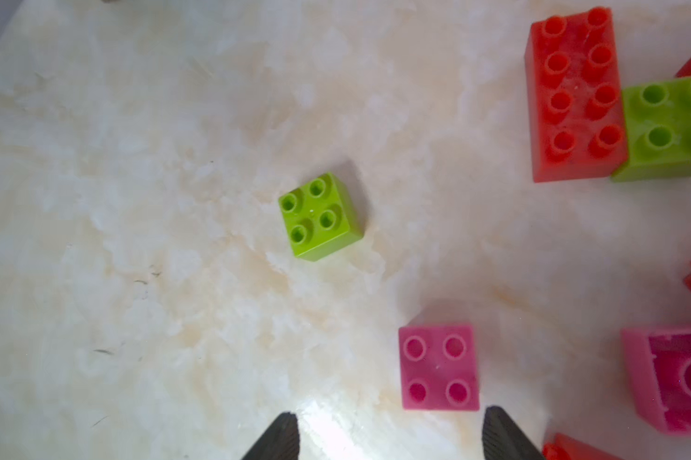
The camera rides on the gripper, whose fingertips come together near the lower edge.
Question: How far do I shift left or right to line up with the red block located at 577,133?
Answer: 7.7 cm right

Question: how far forward must the claw go to be level with the lime brick located at 677,129
Answer: Approximately 6.6 cm

Question: In the wrist camera's image, what's the vertical gap between the lime brick located at 677,129 and the gripper's pointing direction?
Answer: 7.3 cm up

Question: Tell me the sideways offset of the lime brick located at 677,129 relative to the end effector.
Answer: 11.0 cm right

